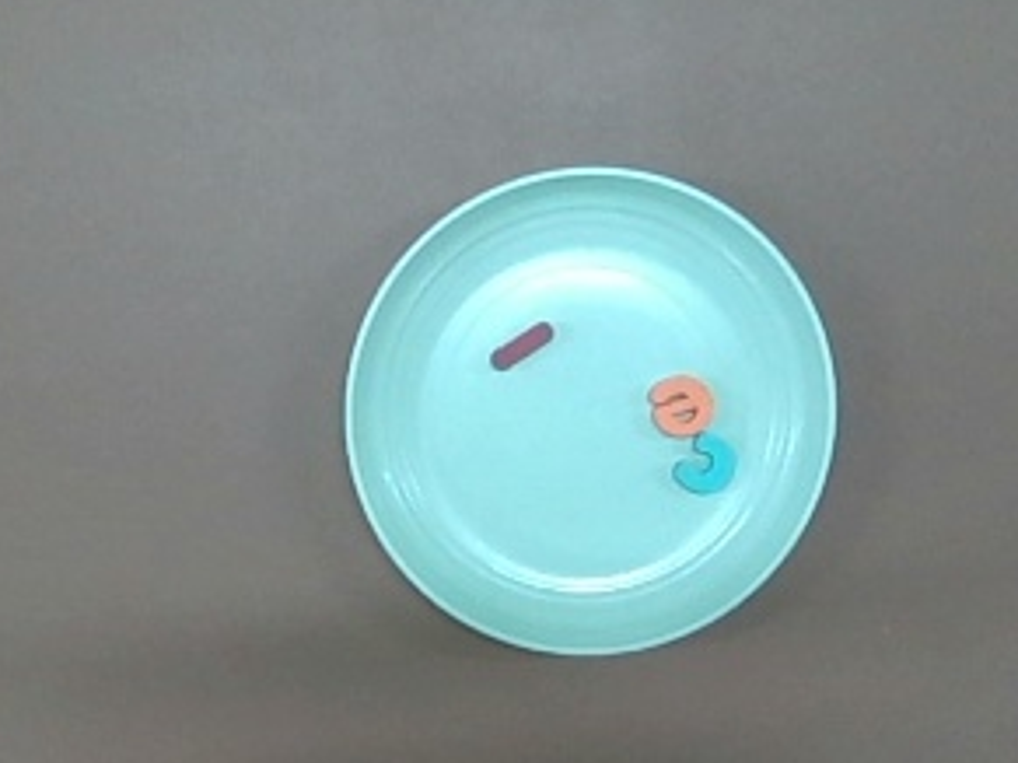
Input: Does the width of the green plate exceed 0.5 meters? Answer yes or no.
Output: No.
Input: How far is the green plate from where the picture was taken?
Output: 0.57 meters.
